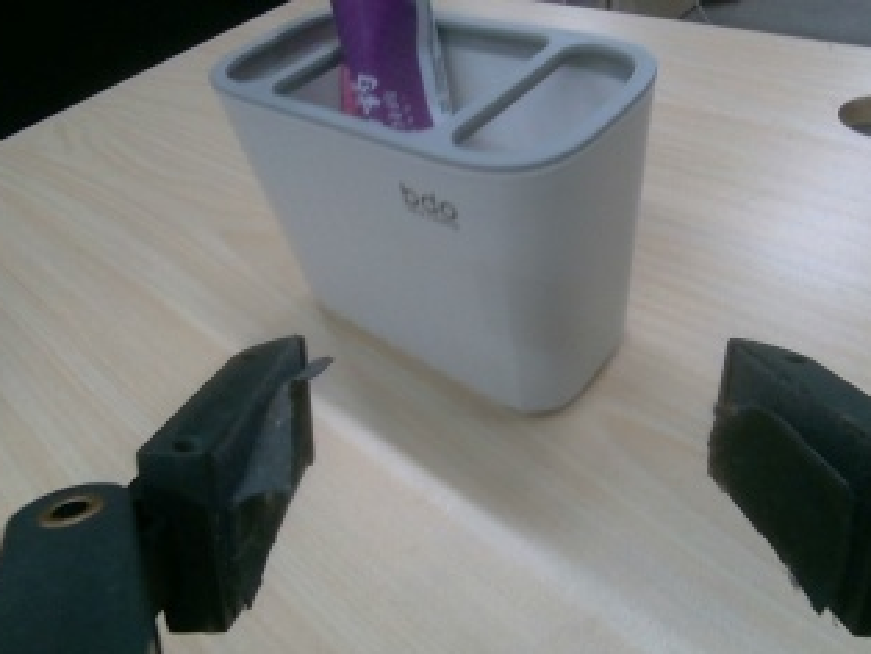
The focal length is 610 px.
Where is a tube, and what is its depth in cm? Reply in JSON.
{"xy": [384, 65], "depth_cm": 20.7}
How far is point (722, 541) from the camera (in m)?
0.19
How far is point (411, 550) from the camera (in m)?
0.20
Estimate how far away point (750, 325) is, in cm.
24.8
